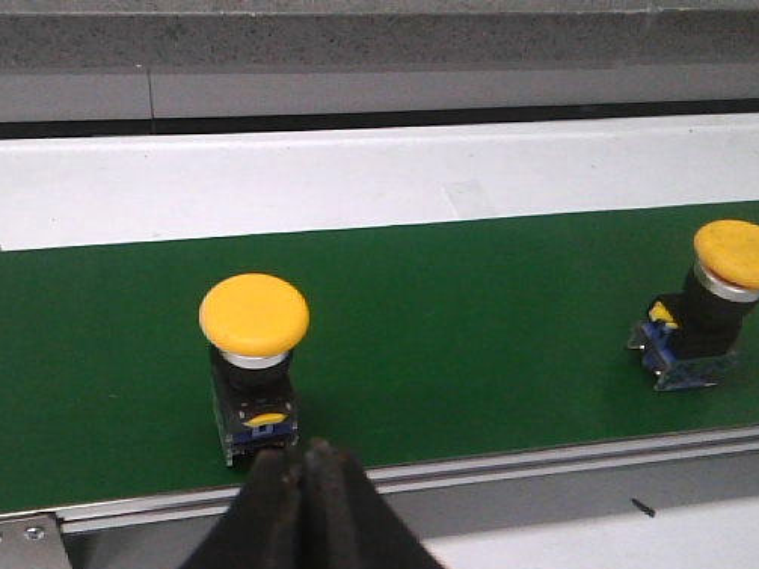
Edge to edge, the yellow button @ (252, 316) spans 0.039 meters.
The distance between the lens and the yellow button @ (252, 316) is 0.262 meters.
